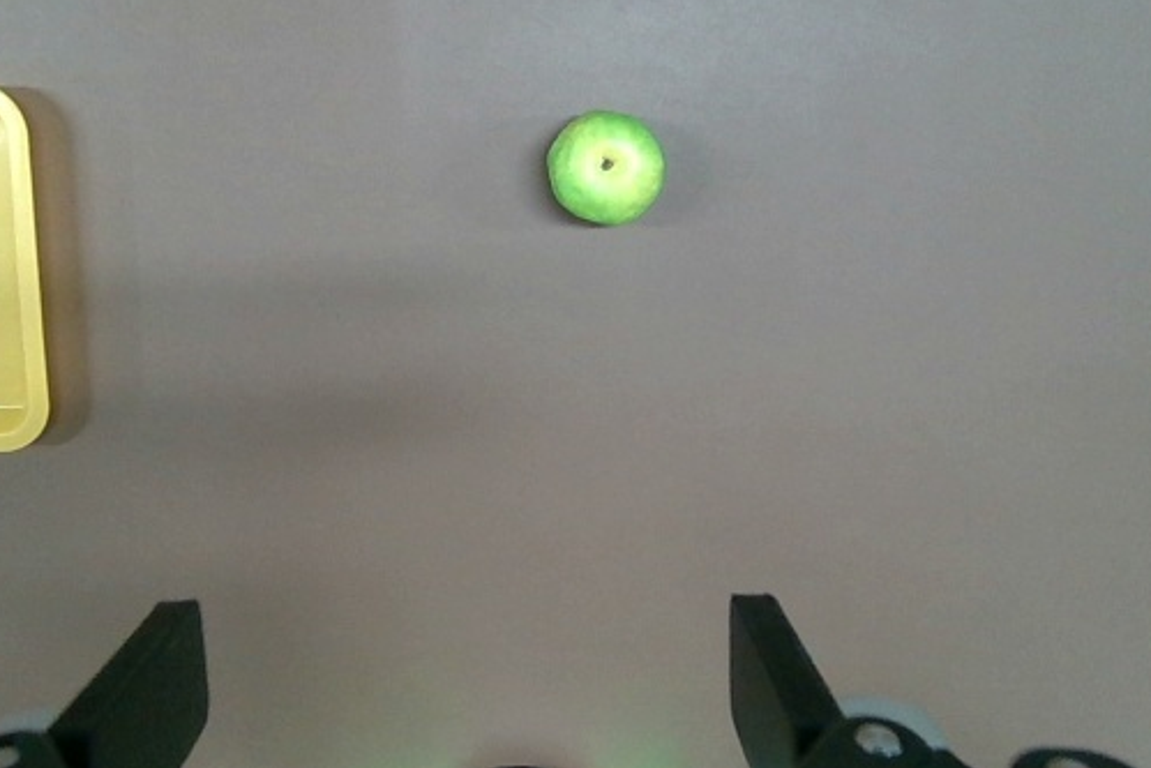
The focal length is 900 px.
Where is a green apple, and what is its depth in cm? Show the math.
Position in the image: (605, 160)
Edge pixels: (565, 126), (646, 208)
Apparent span = √((646 - 565)² + (208 - 126)²) = 115 px
Physical span ≈ 7.6 cm
Distance from the camera = focal length · physical span / apparent span = 900 · 7.6 / 115 = 59.5 cm
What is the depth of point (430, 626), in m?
0.71
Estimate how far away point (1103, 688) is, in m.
0.73
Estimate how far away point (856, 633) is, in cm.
71.7
